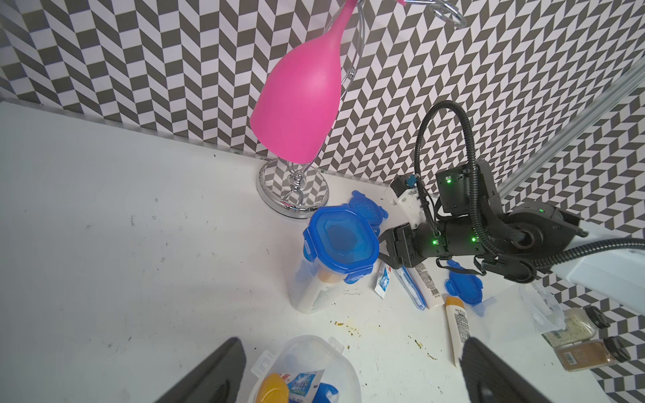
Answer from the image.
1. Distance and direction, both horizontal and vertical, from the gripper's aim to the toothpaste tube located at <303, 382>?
left 0.036m; down 0.126m
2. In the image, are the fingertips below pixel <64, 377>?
no
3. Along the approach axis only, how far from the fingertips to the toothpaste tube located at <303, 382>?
0.055m
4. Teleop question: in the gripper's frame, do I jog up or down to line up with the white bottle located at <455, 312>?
down
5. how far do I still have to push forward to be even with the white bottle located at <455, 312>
0.242m
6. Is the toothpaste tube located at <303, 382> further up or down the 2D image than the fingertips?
down
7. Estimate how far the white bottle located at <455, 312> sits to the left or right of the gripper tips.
right 0.211m
